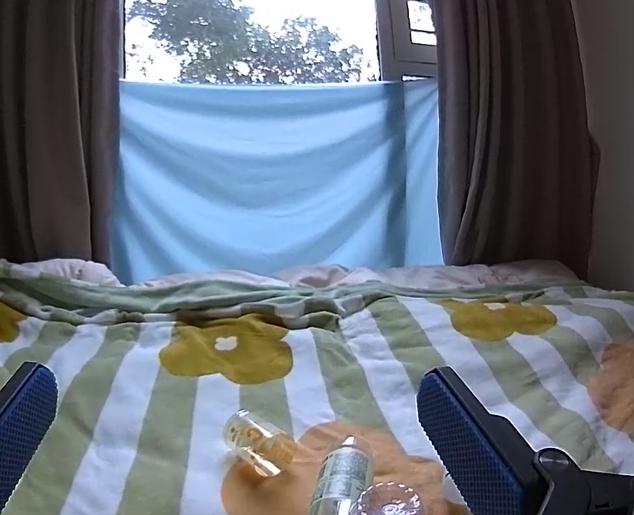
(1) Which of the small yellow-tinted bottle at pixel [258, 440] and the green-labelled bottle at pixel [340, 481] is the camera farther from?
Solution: The small yellow-tinted bottle, it's more distant.
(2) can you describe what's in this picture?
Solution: a robot gripper is over a bed with a striped, flowered cover and a few clear containers on it, facing a window with dark curtains and a light blue cloth hung across its lower part.
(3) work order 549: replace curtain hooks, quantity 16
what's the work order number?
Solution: the work order number is 549.
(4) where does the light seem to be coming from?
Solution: daylight through the window
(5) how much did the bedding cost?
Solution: can't tell from the photo
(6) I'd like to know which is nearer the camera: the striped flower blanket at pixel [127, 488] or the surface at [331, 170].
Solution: The striped flower blanket at pixel [127, 488].
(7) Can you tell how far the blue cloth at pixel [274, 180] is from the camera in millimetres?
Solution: Its depth is about 1348 millimetres.
